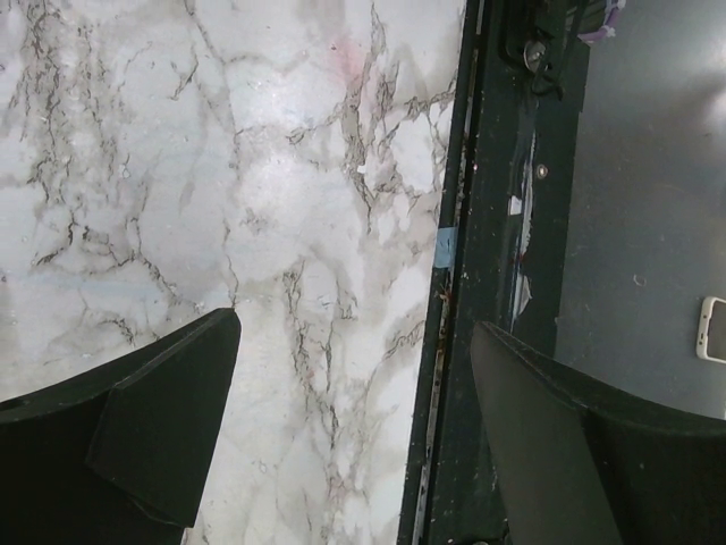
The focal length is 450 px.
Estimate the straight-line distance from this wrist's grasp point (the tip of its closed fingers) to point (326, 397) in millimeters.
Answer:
165

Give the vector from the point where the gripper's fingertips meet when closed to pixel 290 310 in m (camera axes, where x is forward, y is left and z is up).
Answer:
(0.137, 0.042, -0.002)

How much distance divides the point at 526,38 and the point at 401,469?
37.0cm

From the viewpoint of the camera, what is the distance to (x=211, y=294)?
0.261 meters

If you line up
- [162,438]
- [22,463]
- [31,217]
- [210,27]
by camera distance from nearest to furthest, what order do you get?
[22,463] < [162,438] < [31,217] < [210,27]

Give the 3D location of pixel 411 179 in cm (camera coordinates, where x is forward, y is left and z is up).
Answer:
(33.0, -3.4, 7.3)

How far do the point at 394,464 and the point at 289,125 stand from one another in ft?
0.826

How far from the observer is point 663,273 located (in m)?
0.509

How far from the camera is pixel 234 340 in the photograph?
148 millimetres

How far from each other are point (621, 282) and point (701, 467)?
48.2 cm

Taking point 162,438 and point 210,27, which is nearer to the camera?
point 162,438

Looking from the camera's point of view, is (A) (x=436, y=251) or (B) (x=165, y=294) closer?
(B) (x=165, y=294)

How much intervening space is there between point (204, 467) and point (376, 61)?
28.2 centimetres

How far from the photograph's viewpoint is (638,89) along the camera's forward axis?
46.9 cm

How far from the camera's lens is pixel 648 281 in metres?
0.494

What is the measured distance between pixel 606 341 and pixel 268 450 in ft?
1.184

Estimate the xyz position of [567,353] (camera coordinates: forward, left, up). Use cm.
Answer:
(42.7, -19.5, -7.3)

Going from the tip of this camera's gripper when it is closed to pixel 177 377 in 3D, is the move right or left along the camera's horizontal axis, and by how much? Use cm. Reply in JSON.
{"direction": "left", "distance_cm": 3.8}

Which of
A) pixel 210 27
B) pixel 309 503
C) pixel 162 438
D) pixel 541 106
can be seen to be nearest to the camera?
pixel 162 438

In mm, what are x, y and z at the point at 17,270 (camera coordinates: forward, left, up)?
(214, 170, 3)

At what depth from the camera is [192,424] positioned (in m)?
0.112

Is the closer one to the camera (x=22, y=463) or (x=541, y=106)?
(x=22, y=463)

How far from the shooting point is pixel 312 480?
0.298m

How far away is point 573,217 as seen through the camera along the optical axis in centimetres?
42.3

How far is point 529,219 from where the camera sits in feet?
1.288

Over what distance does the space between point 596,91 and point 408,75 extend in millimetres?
226

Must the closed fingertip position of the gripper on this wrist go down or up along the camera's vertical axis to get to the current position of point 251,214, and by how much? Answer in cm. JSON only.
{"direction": "up", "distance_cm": 5.8}
